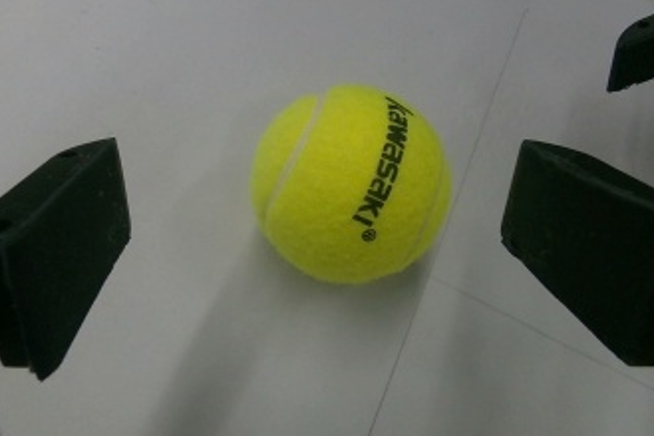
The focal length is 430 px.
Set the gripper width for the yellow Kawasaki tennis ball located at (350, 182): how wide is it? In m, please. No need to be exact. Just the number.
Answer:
0.06
